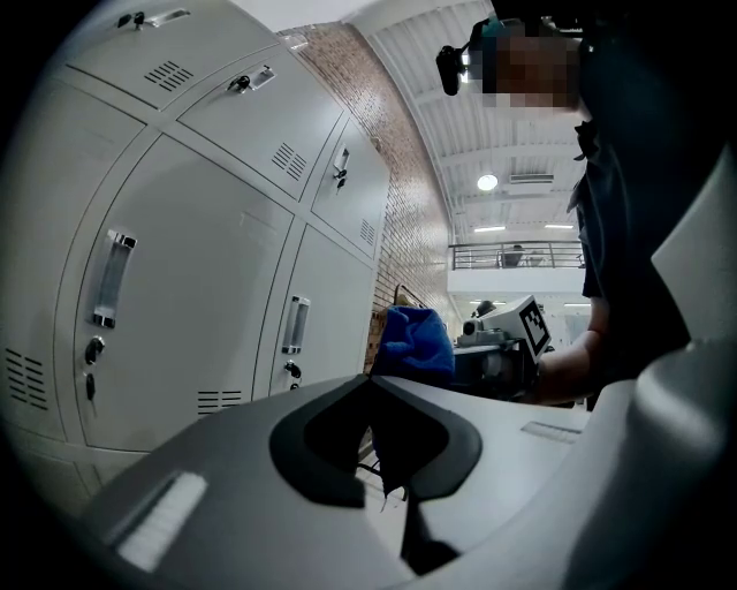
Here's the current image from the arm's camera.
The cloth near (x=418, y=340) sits 12.6 centimeters from the camera.
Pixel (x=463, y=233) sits 522.4 centimeters from the camera.
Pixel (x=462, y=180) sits 392.3 centimeters from the camera.
